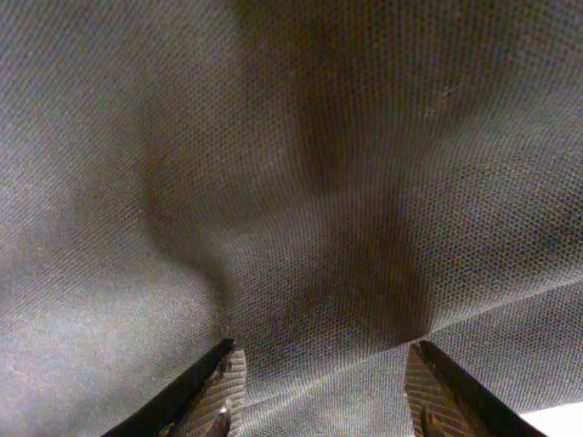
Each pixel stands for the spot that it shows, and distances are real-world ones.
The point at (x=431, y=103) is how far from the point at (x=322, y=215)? Around 1.3 in.
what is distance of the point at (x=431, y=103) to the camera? Around 2.7 in.
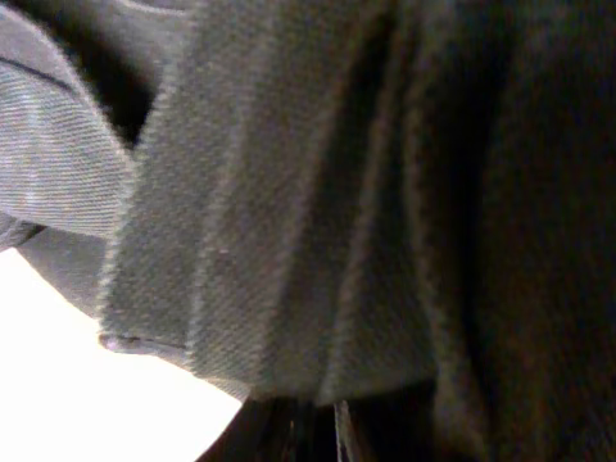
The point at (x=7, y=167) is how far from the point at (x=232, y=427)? Around 3.2 in.
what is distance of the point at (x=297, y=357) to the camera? Around 2.6 in.
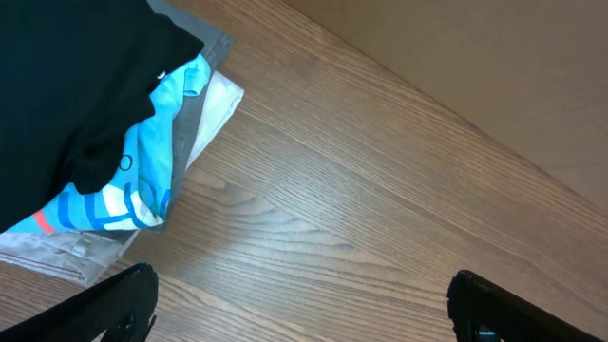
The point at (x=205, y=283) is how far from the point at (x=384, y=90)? Around 13.9 in.
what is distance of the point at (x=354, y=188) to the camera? Around 16.6 in.
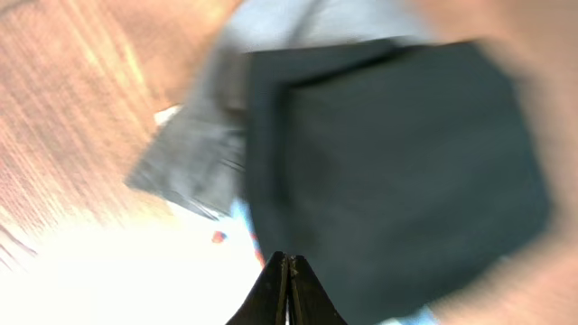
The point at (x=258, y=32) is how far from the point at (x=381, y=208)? Around 7.8 in.
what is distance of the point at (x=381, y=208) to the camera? Around 7.6 in.
